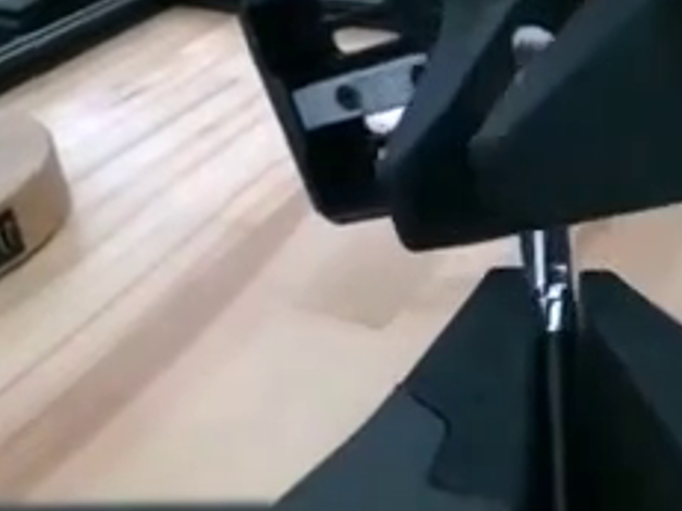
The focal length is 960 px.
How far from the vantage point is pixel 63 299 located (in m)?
0.419

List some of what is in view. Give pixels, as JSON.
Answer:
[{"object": "slim black brush", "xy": [550, 367]}]

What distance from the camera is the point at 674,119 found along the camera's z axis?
12.5 cm

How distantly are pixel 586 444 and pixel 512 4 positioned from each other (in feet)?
0.256

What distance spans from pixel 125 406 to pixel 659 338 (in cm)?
29.6

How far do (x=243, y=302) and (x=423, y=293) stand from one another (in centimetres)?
7.3

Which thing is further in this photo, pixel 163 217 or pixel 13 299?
pixel 163 217

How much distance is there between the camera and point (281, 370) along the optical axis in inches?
14.20

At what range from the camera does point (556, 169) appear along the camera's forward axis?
112mm

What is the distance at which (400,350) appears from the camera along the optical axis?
360 millimetres

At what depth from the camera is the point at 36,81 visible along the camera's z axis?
0.625 metres

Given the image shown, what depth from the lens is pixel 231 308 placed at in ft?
1.300

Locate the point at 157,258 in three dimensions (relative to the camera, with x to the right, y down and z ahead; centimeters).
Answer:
(-7.8, 0.0, 43.5)

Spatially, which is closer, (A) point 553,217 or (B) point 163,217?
(A) point 553,217

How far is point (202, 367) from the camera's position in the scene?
36.9 cm

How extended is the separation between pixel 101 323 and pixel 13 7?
2876 mm

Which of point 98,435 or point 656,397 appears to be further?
point 98,435

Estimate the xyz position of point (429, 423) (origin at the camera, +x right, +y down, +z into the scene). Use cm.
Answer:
(0.7, 1.2, 7.1)
